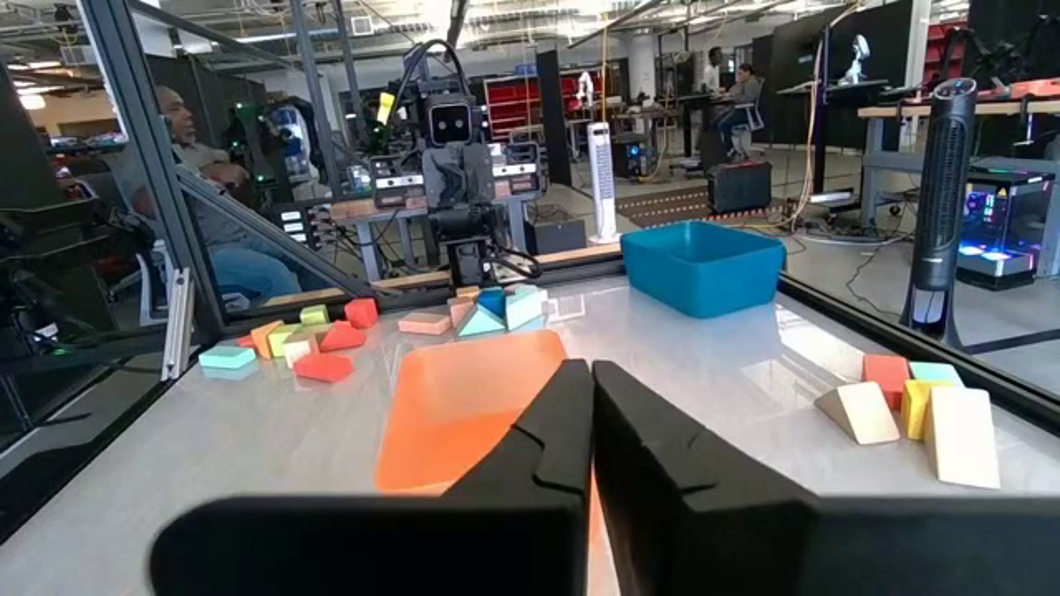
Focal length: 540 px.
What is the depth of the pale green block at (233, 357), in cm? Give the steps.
Physical size ≈ 6.2 cm
Edge pixels: (199, 357), (254, 357)
Size in pixels = 254 - 199 = 55 px
Distance from the camera = focal length · physical size / size in pixels = 540 · 6.2 / 55 = 60.9 cm
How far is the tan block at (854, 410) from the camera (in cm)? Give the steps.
Physical size ≈ 4.0 cm
Edge pixels: (844, 387), (868, 443)
Size in pixels = √((868 - 844)² + (443 - 387)²) = 61 px
Distance from the camera = focal length · physical size / size in pixels = 540 · 4.0 / 61 = 35.4 cm
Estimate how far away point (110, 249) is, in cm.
76.0
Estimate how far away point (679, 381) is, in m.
0.475
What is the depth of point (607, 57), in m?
3.978
